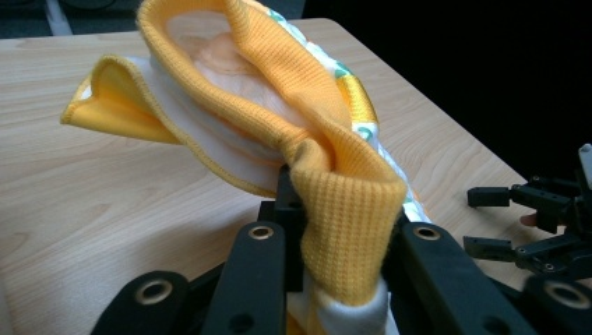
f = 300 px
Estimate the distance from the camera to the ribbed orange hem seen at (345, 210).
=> 6.9cm
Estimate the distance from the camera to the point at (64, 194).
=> 22.9cm
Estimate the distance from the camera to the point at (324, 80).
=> 10.5cm
